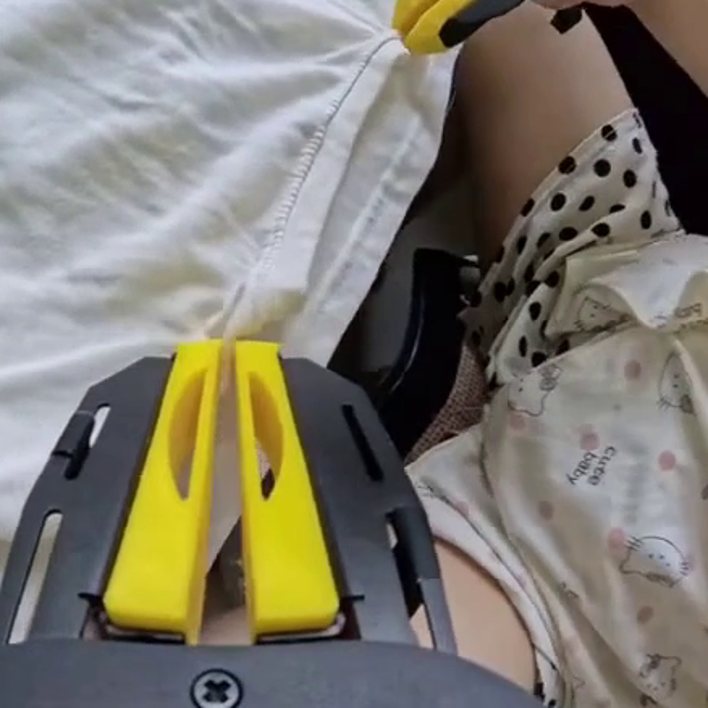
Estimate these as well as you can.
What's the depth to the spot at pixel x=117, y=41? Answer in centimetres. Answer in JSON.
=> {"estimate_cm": 27.6}
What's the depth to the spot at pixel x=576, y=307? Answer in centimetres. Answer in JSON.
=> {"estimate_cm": 49.1}
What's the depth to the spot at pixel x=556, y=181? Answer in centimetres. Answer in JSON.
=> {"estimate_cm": 51.2}
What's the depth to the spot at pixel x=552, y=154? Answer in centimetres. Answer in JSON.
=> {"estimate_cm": 52.4}
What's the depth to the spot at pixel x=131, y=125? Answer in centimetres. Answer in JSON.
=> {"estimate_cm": 27.0}
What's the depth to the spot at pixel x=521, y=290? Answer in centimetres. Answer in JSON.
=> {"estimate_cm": 57.7}
